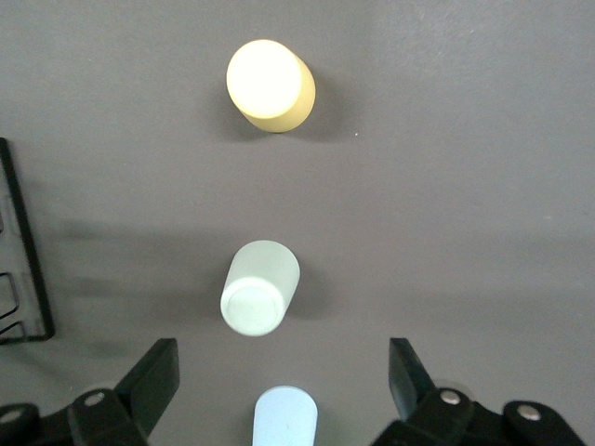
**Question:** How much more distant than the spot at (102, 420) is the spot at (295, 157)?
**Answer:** About 10.6 in

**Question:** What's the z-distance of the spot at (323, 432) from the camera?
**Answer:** About 17.5 in

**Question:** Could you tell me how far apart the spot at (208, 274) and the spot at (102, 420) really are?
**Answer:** About 12.0 in

